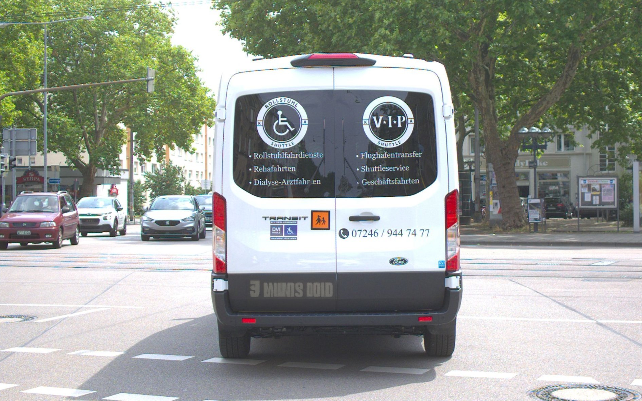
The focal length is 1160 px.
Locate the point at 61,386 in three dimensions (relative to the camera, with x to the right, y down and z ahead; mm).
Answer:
(-1963, 1403, 8777)

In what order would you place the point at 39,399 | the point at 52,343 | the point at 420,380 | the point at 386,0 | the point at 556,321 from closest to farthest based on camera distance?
the point at 39,399 → the point at 420,380 → the point at 52,343 → the point at 556,321 → the point at 386,0

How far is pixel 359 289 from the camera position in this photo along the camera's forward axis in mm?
8564

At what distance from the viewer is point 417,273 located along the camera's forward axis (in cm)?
854

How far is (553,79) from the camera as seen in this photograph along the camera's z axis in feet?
168

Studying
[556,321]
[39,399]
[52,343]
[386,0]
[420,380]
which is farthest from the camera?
[386,0]

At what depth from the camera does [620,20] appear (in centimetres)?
4409

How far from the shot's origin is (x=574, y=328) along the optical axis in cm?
1184

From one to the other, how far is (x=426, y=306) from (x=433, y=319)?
124 millimetres

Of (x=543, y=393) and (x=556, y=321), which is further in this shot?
(x=556, y=321)

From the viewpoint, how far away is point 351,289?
856 centimetres

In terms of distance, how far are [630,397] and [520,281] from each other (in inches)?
367

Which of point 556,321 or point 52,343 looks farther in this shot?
point 556,321

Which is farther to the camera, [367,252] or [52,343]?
[52,343]

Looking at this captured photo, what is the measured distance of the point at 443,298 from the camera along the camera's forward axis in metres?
8.58

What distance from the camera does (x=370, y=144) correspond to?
873cm

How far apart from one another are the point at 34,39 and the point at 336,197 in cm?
6099

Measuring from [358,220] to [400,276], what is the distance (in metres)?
0.54

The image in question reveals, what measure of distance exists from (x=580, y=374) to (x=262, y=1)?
3479 centimetres

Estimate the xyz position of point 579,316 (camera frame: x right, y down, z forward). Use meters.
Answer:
(2.86, 1.28, 12.81)

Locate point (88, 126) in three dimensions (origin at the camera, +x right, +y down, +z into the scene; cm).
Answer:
(-1561, -494, 7759)

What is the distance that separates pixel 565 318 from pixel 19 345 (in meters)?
5.80

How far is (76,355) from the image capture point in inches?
410
